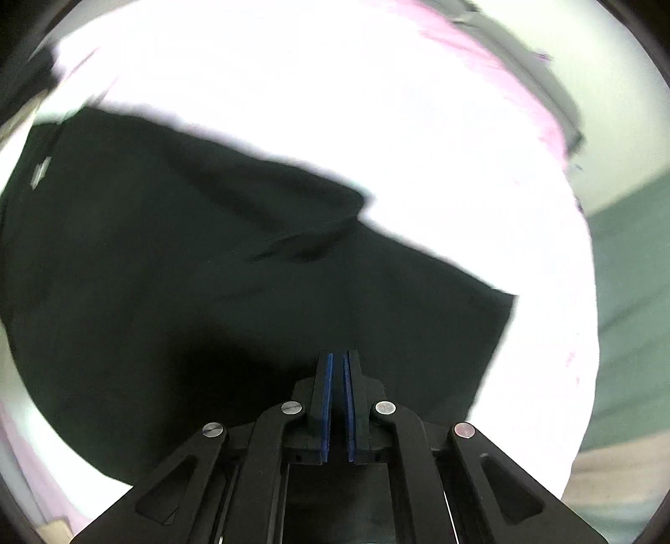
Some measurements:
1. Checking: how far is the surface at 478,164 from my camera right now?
~284 millimetres.
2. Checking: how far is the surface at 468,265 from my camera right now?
~219 millimetres.
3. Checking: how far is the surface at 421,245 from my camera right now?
~205 millimetres.
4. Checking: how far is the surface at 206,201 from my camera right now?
~155 millimetres.
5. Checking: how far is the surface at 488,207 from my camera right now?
~260 millimetres.
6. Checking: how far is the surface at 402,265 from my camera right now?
~191 millimetres.
